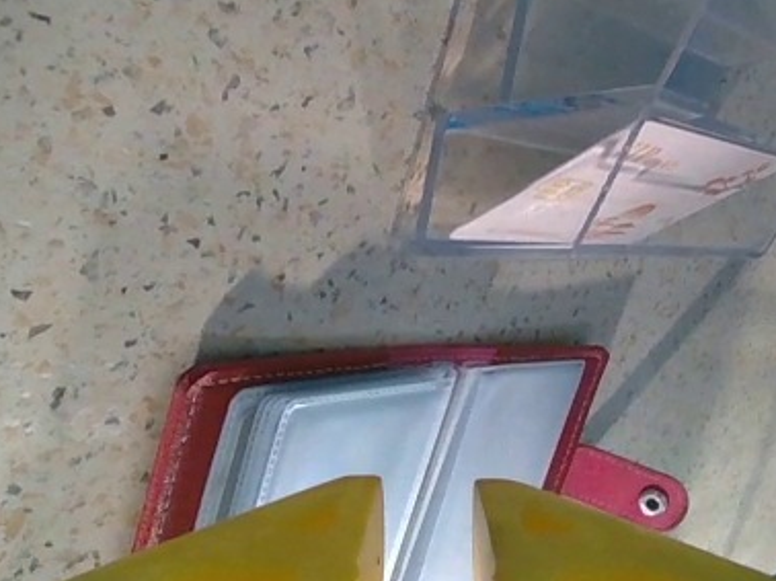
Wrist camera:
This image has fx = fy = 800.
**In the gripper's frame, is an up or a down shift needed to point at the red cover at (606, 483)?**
Shift down.

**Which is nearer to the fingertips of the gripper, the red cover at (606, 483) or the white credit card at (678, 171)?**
It's the white credit card.

